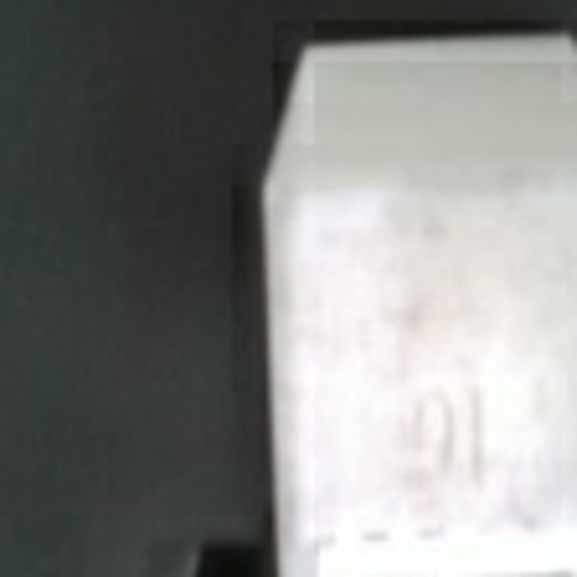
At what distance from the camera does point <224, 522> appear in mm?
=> About 108 mm
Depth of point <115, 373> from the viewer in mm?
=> About 104 mm
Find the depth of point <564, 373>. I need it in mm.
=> About 64 mm
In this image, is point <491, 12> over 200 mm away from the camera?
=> No
